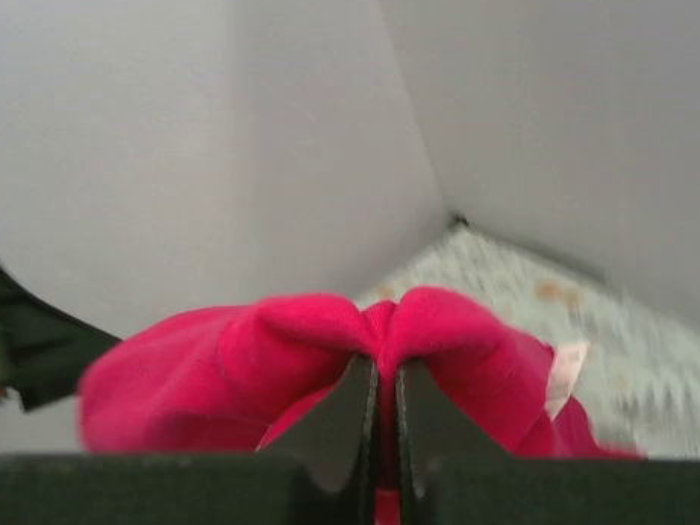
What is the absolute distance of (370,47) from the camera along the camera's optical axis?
2.939 ft

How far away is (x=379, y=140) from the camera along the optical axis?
3.148 ft

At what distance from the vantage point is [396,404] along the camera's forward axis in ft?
0.324

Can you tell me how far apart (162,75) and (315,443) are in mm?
762

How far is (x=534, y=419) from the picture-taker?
14.0 cm

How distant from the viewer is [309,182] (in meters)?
0.921

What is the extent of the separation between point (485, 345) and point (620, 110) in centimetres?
59.5

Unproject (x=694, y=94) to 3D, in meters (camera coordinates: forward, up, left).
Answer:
(0.544, 0.160, -0.329)

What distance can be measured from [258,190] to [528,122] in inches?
15.41

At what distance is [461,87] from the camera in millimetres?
841

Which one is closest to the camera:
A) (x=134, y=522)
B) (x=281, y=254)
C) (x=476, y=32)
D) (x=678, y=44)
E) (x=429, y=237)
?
(x=134, y=522)

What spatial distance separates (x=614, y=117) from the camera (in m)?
0.642

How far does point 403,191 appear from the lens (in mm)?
1020

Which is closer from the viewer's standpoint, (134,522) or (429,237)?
(134,522)

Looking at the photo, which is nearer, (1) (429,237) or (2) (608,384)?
(2) (608,384)

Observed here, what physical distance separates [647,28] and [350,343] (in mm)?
562

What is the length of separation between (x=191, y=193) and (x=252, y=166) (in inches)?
3.68

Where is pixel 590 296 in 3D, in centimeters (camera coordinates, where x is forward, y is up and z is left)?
(78.8, -4.6, -32.7)

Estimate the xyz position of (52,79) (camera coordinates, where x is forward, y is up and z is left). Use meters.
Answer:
(0.703, 0.208, 0.338)

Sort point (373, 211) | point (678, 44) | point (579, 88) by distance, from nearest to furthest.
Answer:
point (678, 44) < point (579, 88) < point (373, 211)

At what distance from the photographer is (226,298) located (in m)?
0.913

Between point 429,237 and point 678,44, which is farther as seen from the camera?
point 429,237

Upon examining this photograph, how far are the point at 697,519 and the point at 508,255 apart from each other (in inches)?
36.41
